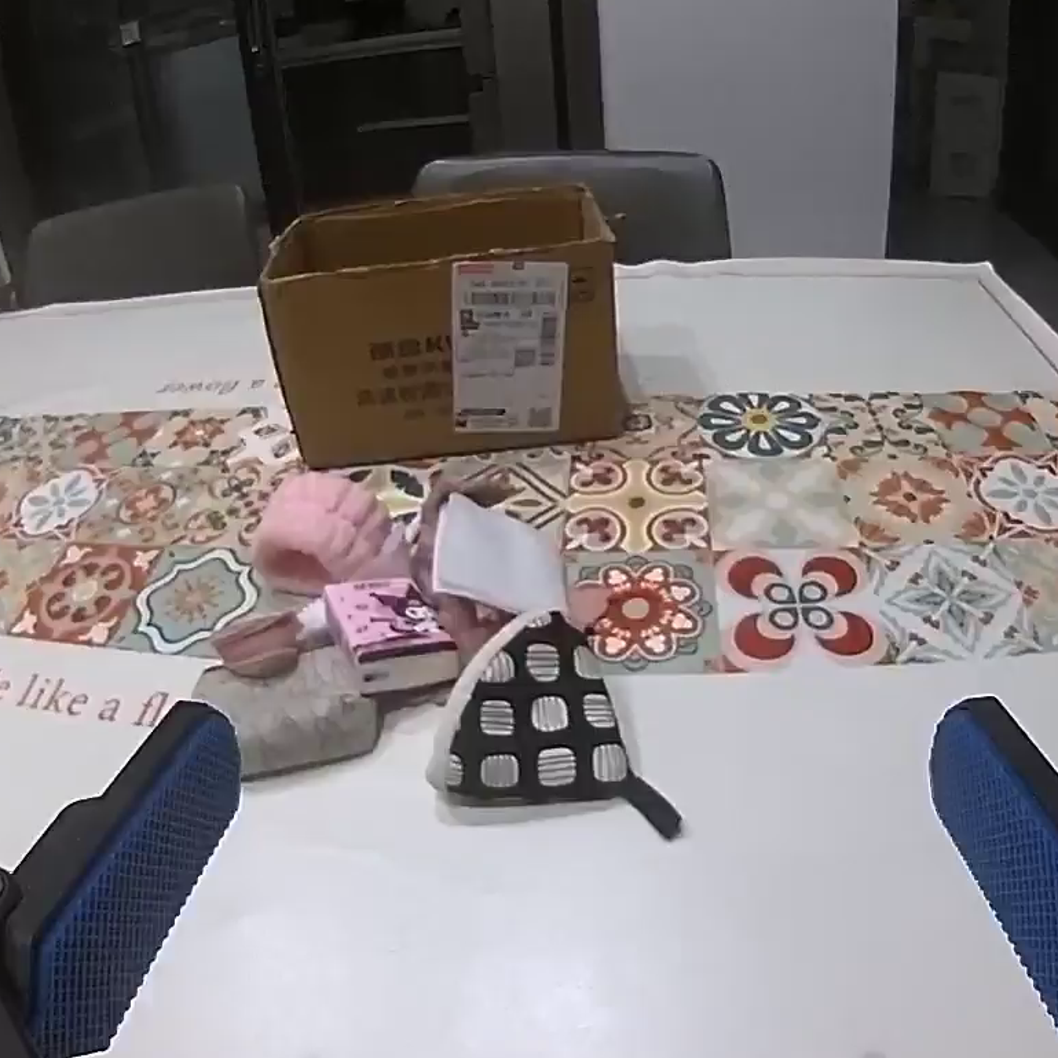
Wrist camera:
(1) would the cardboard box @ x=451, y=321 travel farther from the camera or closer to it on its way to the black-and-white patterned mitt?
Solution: closer
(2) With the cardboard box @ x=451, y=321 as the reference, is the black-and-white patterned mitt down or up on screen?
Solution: down
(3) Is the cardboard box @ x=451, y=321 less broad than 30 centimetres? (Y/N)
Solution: Y
